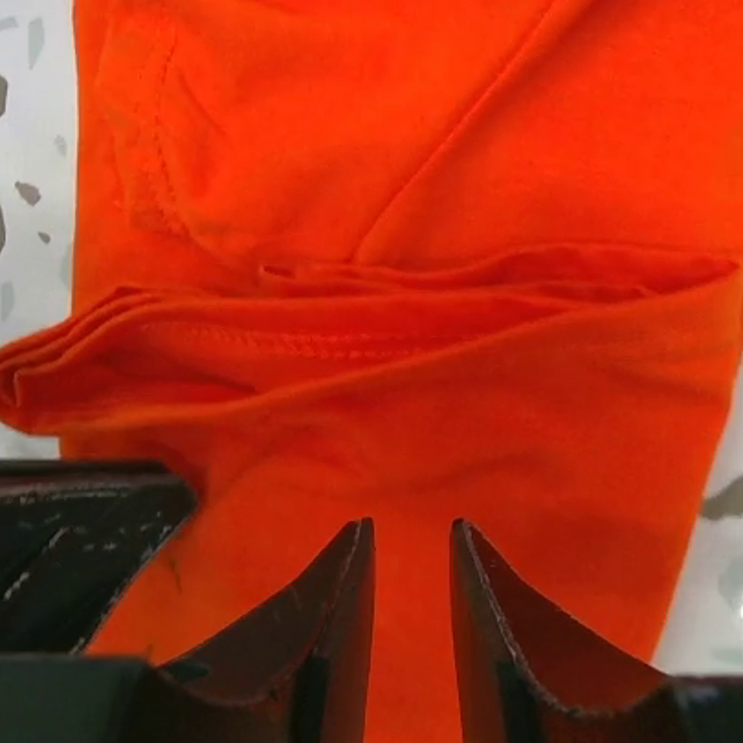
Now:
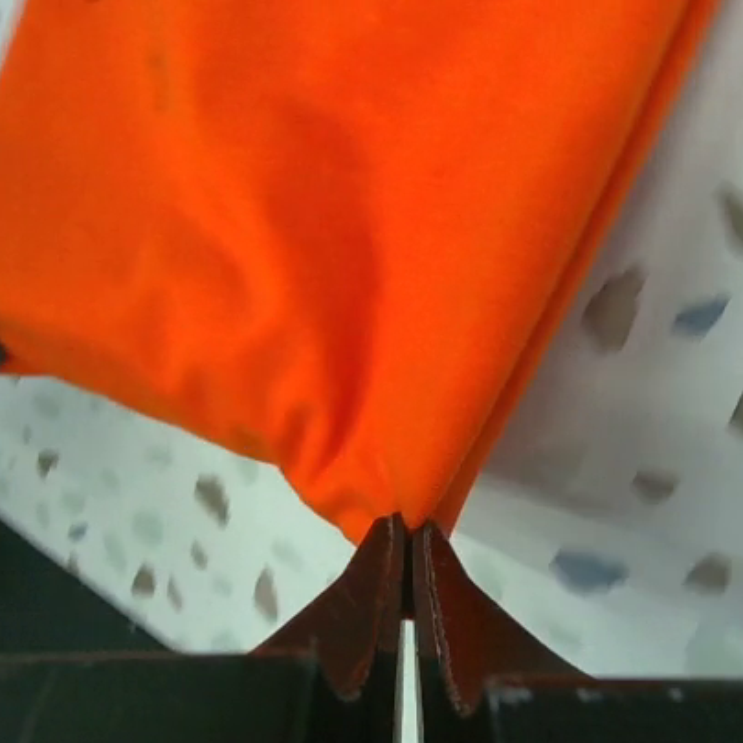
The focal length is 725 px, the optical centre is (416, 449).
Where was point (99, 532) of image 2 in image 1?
out of view
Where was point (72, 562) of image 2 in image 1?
out of view
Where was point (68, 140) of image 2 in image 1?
out of view
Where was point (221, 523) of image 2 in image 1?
out of view
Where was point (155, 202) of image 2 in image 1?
out of view
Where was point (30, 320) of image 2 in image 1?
out of view
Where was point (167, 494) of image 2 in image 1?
out of view
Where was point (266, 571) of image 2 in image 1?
out of view
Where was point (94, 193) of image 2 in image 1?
out of view
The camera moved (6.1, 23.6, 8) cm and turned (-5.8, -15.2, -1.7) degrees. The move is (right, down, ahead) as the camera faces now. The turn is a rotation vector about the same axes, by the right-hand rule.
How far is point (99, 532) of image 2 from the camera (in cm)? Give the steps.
In image 1: out of view, so can't triangulate
Depth ~ 31.3 cm
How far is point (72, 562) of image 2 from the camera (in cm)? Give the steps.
In image 1: out of view, so can't triangulate
Depth ~ 33.2 cm
